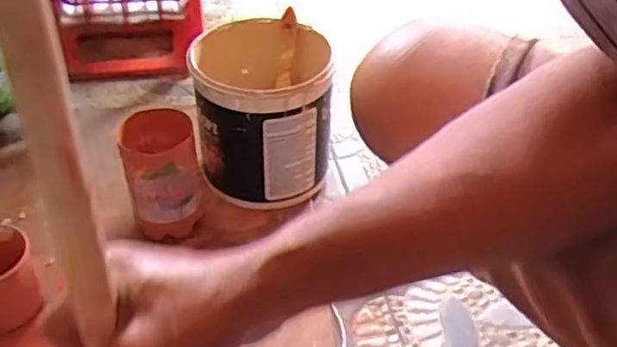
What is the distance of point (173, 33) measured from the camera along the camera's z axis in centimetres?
120.6

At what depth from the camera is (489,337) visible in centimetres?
72.3

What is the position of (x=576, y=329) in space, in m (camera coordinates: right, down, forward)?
(0.170, 0.099, 0.411)

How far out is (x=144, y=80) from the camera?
109.9 cm

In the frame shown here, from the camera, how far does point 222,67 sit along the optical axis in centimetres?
90.0

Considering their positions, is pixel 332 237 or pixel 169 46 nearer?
pixel 332 237

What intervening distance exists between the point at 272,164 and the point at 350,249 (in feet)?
1.53

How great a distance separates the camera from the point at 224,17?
1.36 metres

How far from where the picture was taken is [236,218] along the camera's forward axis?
848 mm

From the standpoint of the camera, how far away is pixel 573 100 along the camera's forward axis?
342mm

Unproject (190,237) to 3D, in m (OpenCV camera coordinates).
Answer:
(-0.149, 0.081, 0.828)

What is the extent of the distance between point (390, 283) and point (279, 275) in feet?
0.22

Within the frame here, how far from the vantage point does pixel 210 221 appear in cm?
85.0

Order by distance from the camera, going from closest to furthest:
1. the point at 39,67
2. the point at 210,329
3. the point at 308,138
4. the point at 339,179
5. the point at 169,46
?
the point at 39,67 → the point at 210,329 → the point at 308,138 → the point at 339,179 → the point at 169,46

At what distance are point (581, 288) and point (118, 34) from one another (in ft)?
3.25

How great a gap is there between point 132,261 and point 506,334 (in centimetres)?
50.2

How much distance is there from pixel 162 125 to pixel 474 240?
51.6 centimetres

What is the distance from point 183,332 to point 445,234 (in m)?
0.15

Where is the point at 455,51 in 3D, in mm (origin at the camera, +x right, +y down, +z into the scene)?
(104, -86, 461)

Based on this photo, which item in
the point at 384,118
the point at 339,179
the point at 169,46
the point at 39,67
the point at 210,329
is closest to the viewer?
the point at 39,67

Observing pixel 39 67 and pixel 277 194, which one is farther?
pixel 277 194

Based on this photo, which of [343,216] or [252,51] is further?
[252,51]

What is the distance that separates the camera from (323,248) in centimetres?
35.1
